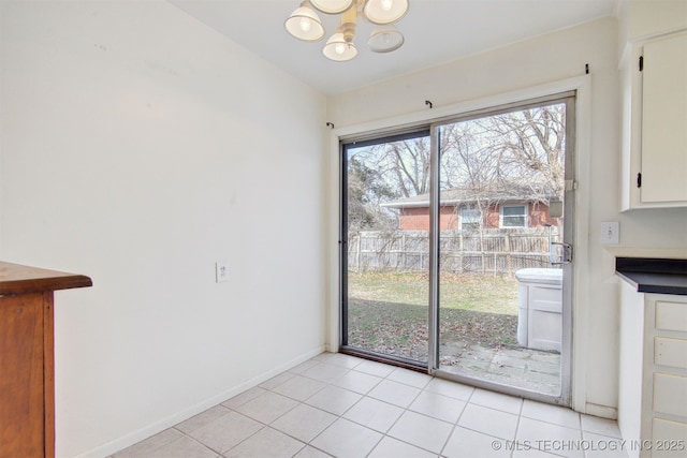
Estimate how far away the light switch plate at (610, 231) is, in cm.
193.2
